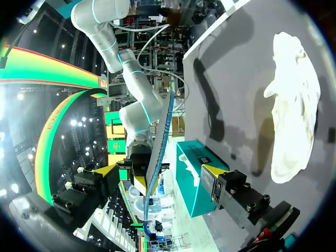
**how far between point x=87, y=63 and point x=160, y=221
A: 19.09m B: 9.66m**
B

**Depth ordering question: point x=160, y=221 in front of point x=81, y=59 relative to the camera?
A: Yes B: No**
B

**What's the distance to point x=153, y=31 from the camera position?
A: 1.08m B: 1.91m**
B

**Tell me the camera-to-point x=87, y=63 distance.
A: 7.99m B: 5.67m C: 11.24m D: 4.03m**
D

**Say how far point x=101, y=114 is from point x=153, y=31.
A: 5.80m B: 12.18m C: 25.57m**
A

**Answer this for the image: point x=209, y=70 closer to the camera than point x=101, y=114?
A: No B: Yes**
B

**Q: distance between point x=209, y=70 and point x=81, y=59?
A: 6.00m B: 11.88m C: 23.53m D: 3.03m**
A

